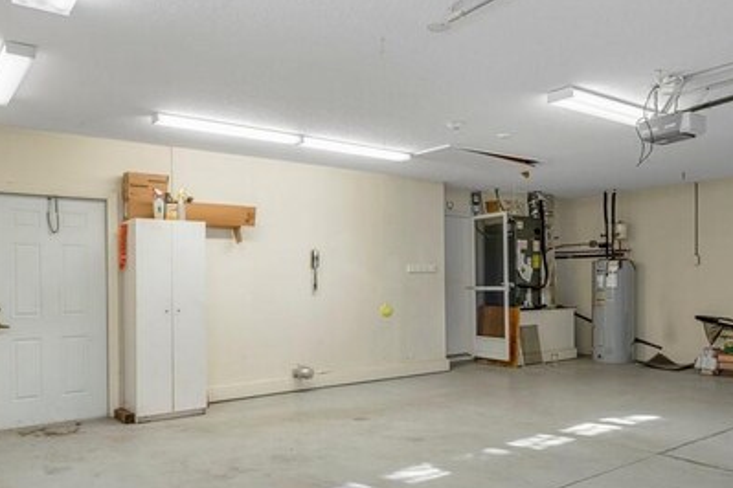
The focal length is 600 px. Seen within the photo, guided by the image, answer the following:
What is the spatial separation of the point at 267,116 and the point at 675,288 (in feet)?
21.2

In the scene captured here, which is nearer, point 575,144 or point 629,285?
point 575,144

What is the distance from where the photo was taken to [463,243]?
9.09 metres

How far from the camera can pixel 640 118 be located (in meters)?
4.73

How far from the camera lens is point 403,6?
3.06m

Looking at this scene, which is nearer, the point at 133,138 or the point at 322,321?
the point at 133,138

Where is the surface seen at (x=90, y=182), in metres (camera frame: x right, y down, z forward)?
(-2.53, -0.55, 5.96)

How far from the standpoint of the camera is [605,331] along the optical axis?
341 inches

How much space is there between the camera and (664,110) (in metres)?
4.16

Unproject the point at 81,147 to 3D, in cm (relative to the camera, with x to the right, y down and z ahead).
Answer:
(-260, -87, 595)

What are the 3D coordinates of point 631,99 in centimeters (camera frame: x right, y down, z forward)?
(199, -108, 441)

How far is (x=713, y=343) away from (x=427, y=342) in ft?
13.0

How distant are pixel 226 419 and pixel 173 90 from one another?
9.56ft

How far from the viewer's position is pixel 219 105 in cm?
485

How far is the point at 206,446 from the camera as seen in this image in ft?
15.4

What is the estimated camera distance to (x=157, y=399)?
5.64 metres

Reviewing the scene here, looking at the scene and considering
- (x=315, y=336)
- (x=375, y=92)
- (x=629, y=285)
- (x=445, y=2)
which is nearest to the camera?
(x=445, y=2)

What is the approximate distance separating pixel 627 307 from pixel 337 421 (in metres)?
5.27

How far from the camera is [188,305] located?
5.84 meters

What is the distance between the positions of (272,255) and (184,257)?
1191 mm

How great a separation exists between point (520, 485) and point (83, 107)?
4246mm

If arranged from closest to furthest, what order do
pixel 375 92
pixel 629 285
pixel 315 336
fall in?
pixel 375 92
pixel 315 336
pixel 629 285

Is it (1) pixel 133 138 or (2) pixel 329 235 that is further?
(2) pixel 329 235
